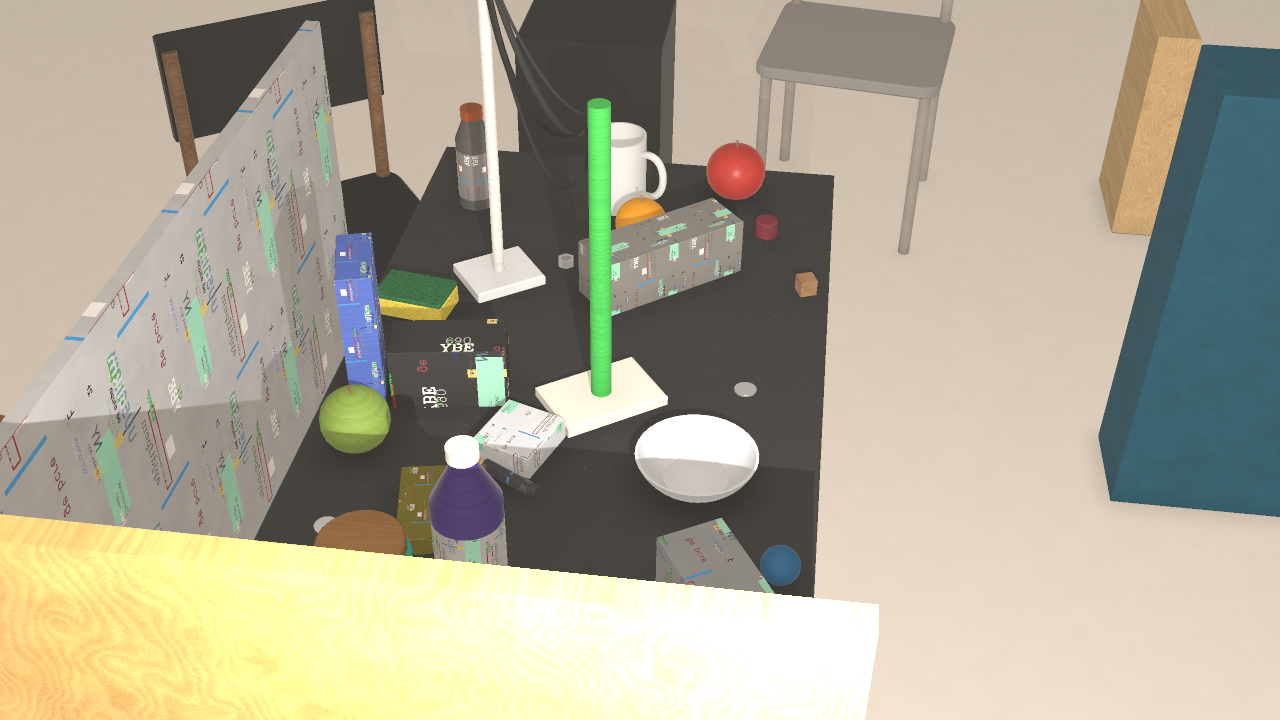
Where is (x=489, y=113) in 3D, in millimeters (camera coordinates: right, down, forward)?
(-176, -288, 1685)

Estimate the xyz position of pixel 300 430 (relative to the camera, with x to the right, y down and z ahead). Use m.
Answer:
(-0.493, 0.102, 2.098)

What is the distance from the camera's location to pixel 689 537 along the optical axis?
1.356 metres

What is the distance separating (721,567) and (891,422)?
183.8cm

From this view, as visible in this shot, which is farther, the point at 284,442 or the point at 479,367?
the point at 284,442

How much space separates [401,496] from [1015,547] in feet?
5.447

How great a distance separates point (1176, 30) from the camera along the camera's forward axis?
3.425m

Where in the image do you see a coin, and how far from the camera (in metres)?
(745, 389), 1.656 metres

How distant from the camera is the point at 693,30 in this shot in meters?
4.681

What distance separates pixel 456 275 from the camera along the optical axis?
1.839 metres

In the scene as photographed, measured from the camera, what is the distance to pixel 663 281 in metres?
1.788

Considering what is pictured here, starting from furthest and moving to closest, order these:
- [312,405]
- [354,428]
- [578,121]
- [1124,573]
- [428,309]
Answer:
1. [578,121]
2. [1124,573]
3. [312,405]
4. [428,309]
5. [354,428]

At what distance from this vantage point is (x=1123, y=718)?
2.475 m

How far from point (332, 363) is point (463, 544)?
996 mm

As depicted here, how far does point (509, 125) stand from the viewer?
415.2cm

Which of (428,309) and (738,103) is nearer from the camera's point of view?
(428,309)

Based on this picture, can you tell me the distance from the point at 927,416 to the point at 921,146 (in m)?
0.712

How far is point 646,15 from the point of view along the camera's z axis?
3150mm

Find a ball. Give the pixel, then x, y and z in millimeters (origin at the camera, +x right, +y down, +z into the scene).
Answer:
(780,565), at (135, 198, 1388)
